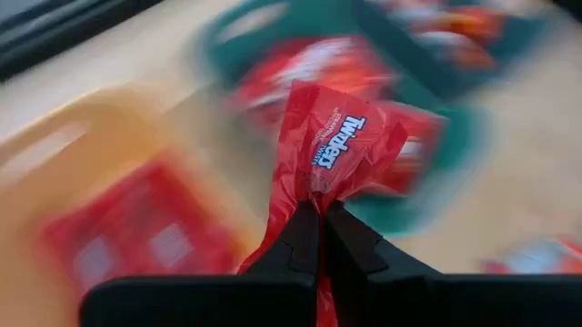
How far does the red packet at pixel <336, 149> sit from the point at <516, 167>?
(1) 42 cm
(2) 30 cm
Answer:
2
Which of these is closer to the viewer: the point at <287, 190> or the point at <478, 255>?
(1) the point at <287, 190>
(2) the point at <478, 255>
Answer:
1
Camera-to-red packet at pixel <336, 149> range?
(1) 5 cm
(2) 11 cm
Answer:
2
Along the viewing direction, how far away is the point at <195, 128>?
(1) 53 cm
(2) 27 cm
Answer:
2
